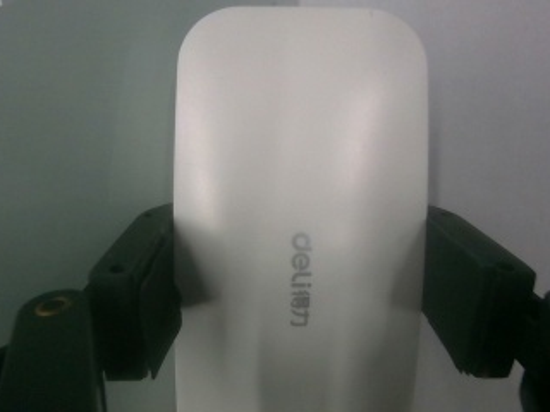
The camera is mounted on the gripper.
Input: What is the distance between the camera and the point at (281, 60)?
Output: ~8.5 centimeters
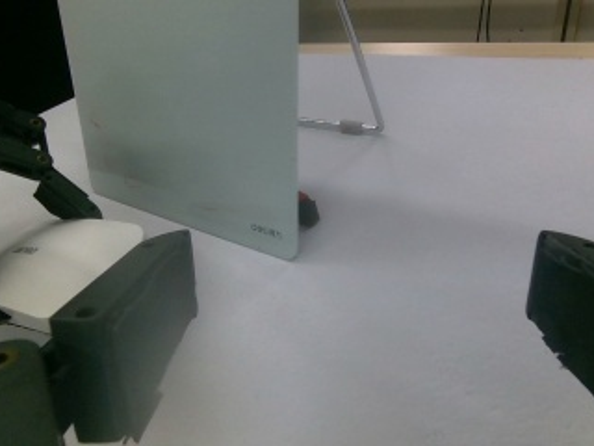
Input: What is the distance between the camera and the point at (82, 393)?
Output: ~6.5 centimeters
